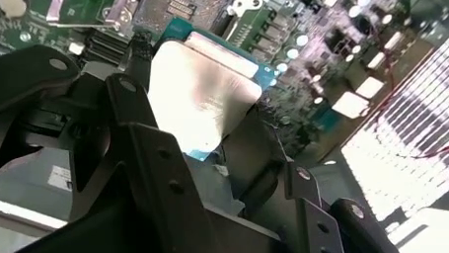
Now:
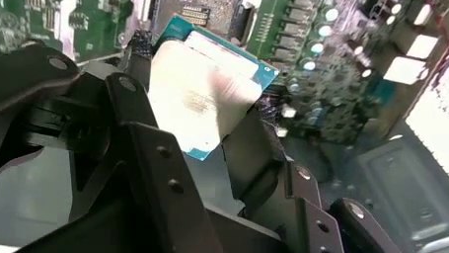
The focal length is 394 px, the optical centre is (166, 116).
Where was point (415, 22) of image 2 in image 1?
[369, 65]
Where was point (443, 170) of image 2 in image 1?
[364, 197]
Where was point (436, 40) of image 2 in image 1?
[382, 84]
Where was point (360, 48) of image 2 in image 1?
[318, 77]
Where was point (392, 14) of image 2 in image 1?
[351, 53]
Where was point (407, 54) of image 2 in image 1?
[355, 91]
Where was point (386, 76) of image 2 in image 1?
[334, 107]
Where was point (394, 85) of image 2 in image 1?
[338, 116]
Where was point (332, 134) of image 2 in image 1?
hidden
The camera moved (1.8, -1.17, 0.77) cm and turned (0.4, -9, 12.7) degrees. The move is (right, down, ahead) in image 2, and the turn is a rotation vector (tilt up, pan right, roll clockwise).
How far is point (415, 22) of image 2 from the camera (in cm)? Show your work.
Match in image 1: (369, 65)
Lens distortion: too large to triangulate
Depth by eye ≈ 26.3 cm
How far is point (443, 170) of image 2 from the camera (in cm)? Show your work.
Match in image 1: (364, 197)
Lens distortion: too large to triangulate
Depth by eye ≈ 24.1 cm
